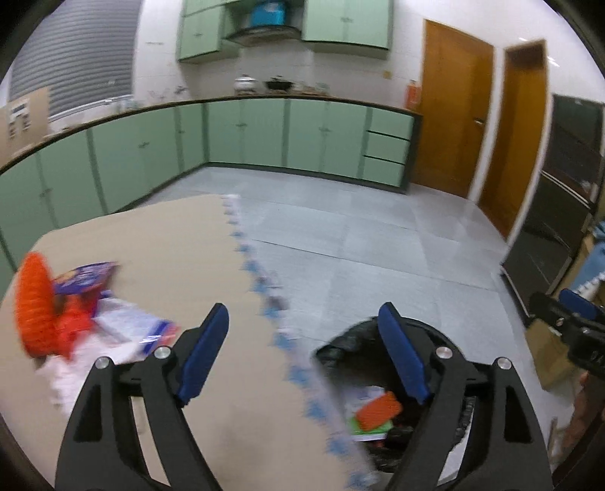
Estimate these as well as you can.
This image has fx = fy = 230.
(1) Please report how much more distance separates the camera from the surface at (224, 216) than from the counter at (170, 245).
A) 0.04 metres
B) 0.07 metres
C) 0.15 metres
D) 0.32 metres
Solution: B)
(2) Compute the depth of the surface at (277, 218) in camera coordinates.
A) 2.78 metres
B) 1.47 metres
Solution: B)
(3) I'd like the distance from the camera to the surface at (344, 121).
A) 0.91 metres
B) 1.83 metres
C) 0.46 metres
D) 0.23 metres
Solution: B)
